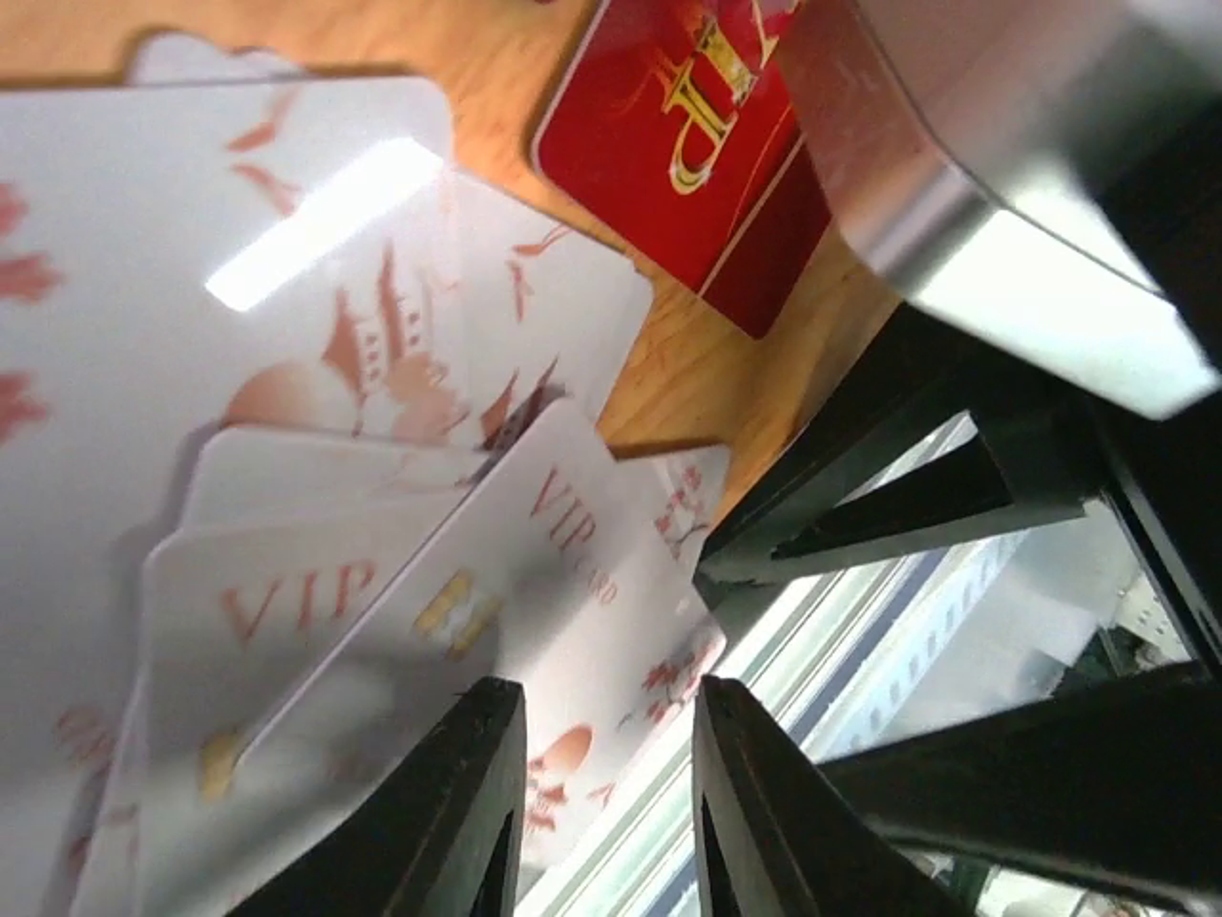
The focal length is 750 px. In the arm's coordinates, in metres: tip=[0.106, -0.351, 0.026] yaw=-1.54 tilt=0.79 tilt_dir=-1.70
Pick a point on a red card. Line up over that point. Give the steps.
Red card: at (669, 132)
Going straight down, the gripper lands at: (539, 657)
Error right in the picture ~ 0.022 m
Error up in the picture ~ 0.065 m
Picture right, in the arm's axes = (cos(yaw), sin(yaw)) = (cos(-1.54), sin(-1.54)) = (0.031, -1.000)
Picture up, in the arm's axes = (-sin(yaw), cos(yaw)) = (1.000, 0.031)
Move = error right * picture right + error up * picture up = 0.022 * (0.031, -1.000) + 0.065 * (1.000, 0.031) = (0.066, -0.020) m
New position = tip + move = (0.106, -0.351) + (0.066, -0.020) = (0.172, -0.371) m
Length of the move = sqrt(0.066**2 + (-0.020)**2) = 0.069 m
Lined up to begin with (within 0.02 m)? 0.069 >= 0.02, so no
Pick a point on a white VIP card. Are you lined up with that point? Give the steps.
White VIP card: at (149, 333)
Going straight down, the gripper lands at: (539, 657)
Error right in the picture ~ -0.033 m
Error up in the picture ~ 0.057 m
Picture right, in the arm's axes = (cos(yaw), sin(yaw)) = (cos(-1.54), sin(-1.54)) = (0.031, -1.000)
Picture up, in the arm's axes = (-sin(yaw), cos(yaw)) = (1.000, 0.031)
Move = error right * picture right + error up * picture up = -0.033 * (0.031, -1.000) + 0.057 * (1.000, 0.031) = (0.056, 0.035) m
New position = tip + move = (0.106, -0.351) + (0.056, 0.035) = (0.162, -0.316) m
Length of the move = sqrt(0.056**2 + 0.035**2) = 0.066 m
Lined up (within 0.02 m)? 0.066 >= 0.02, so no
